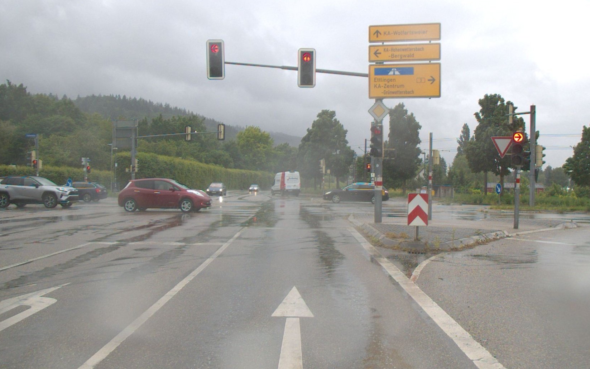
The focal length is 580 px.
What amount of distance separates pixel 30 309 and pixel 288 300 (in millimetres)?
3065

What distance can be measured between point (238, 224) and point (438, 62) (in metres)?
9.02

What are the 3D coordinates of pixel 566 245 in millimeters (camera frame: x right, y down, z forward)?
(7111, 1536, 14954)

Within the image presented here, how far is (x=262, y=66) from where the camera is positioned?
21396 mm

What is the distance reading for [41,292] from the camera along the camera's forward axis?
7792 millimetres

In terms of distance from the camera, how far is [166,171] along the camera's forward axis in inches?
2600

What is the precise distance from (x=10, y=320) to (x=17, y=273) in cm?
334

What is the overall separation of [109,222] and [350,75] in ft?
32.6

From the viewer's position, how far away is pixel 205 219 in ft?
72.4

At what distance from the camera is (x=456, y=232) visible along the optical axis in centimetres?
1617

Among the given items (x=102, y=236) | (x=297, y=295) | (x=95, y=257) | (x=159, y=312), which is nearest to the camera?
(x=159, y=312)

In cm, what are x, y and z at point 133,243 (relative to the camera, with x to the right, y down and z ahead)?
(-378, 132, 1367)

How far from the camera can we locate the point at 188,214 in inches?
1081

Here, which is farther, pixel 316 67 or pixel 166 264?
pixel 316 67

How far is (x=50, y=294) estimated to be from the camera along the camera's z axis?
7.61 metres

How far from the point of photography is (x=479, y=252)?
43.9ft

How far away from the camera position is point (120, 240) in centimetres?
1447

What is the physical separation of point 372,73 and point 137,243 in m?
11.2

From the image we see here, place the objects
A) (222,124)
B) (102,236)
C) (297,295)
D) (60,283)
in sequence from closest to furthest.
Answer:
1. (297,295)
2. (60,283)
3. (102,236)
4. (222,124)

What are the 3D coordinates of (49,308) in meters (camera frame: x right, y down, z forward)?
(-2.86, 1.38, 6.86)

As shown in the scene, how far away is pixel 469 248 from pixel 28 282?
966 cm

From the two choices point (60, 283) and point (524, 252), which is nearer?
point (60, 283)
